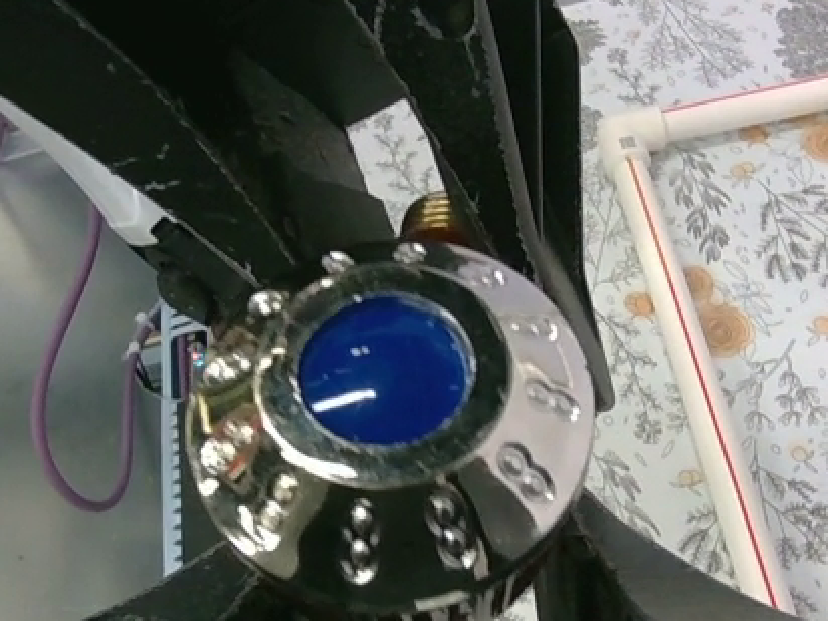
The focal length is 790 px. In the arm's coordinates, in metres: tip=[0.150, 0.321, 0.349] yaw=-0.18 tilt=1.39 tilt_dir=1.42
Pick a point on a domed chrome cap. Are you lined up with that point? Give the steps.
Domed chrome cap: at (390, 421)
Going straight down, the gripper lands at: (435, 475)
Offset right in the picture ≈ 0.007 m (as if seen from straight overhead; perspective puts the point's pixel left of the landing spot)
Offset up in the picture ≈ -0.020 m (as if seen from straight overhead; perspective puts the point's pixel above the landing spot)
Picture right, in the arm's axes = (cos(yaw), sin(yaw)) = (cos(-0.18), sin(-0.18)) = (0.984, -0.179)
Picture up, in the arm's axes = (-sin(yaw), cos(yaw)) = (0.179, 0.984)
Move = offset right × picture right + offset up × picture up = 0.007 × (0.984, -0.179) + (-0.020) × (0.179, 0.984) = (0.003, -0.021) m
Target = tip + move = (0.150, 0.321) + (0.003, -0.021) = (0.153, 0.300) m
Length of the move = √(0.003² + (-0.021)²) = 0.021 m
Lined up (within 0.02 m)? 0.021 ≥ 0.02, so no
